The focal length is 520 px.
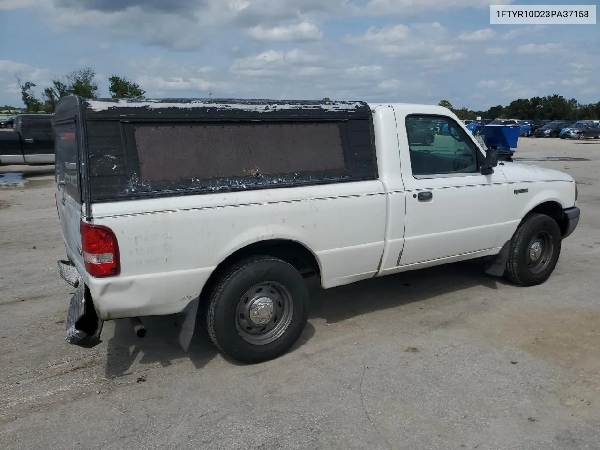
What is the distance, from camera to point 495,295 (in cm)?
536

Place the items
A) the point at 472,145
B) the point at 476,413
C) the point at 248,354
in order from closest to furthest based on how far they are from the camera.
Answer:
the point at 476,413, the point at 248,354, the point at 472,145

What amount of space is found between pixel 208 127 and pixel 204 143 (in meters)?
0.12

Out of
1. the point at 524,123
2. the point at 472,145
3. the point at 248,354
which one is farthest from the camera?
the point at 524,123

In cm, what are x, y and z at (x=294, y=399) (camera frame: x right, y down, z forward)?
(-4, 118, 348)

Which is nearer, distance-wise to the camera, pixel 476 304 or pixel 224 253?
pixel 224 253

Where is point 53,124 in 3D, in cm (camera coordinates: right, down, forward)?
(-229, -93, 479)

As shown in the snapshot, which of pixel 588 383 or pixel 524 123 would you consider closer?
pixel 588 383

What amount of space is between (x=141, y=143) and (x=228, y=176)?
632 millimetres

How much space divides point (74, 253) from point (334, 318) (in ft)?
7.64

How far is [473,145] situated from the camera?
495cm

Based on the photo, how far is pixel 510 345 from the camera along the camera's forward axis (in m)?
4.20

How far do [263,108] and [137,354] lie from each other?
2.20 meters

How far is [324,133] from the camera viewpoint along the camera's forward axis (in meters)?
4.09

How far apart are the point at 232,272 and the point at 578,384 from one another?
255 cm

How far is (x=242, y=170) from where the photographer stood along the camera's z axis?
3736mm

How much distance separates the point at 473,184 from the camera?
4.80 m

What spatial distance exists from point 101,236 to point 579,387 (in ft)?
11.0

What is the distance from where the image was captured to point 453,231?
475 cm

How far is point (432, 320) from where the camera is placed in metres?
4.75

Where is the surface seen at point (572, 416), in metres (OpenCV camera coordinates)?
(1.69, 1.19, 3.21)

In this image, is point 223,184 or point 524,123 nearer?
point 223,184

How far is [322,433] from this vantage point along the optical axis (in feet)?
10.1
